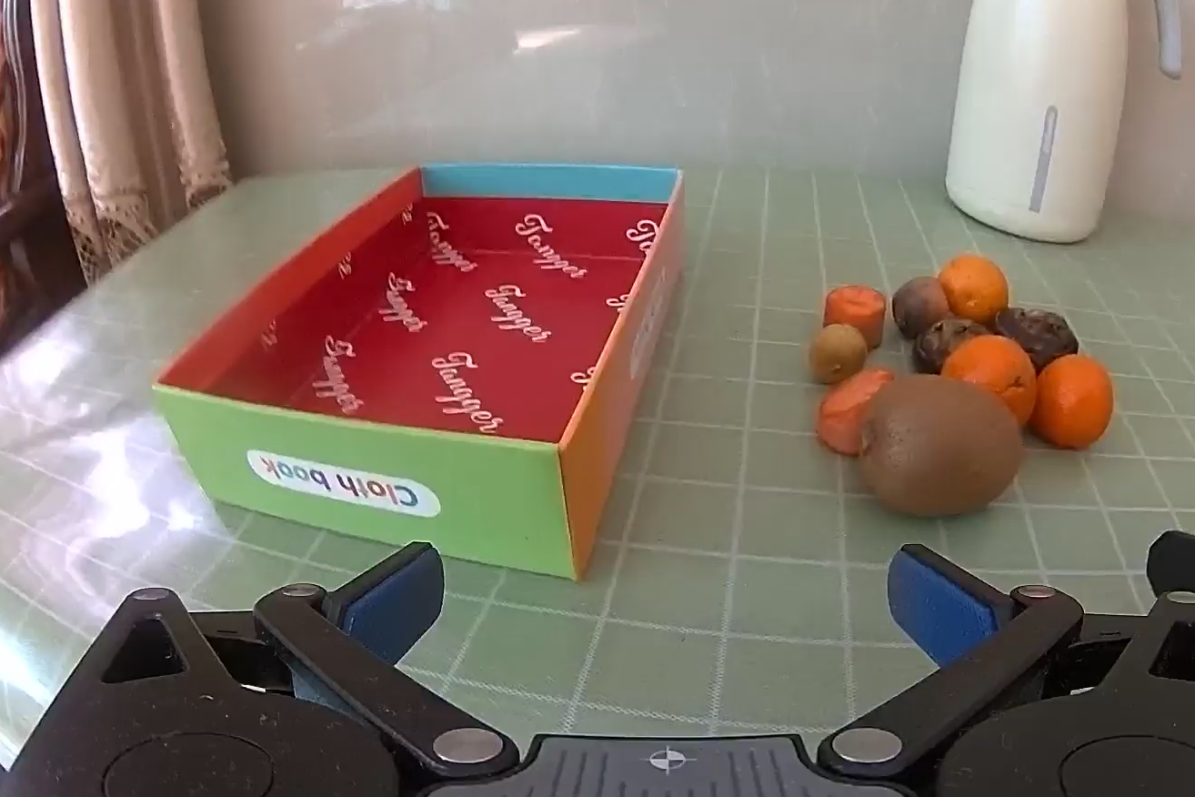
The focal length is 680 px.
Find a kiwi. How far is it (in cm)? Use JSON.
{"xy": [938, 440], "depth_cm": 21.9}
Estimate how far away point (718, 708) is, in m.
0.178
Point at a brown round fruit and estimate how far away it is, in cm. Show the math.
Pixel: (838, 350)
Edges: (810, 361), (865, 342)
Apparent size = sqrt((865 - 810)**2 + (361 - 342)**2) = 58 px
True size ~ 2.6 cm
Depth = focal length * true size / apparent size = 680 * 2.6 / 58 = 30.5 cm
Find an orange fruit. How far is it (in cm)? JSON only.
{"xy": [994, 362], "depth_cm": 25.1}
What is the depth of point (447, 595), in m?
0.208
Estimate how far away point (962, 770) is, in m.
0.053
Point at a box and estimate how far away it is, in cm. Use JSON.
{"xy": [438, 370], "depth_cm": 31.0}
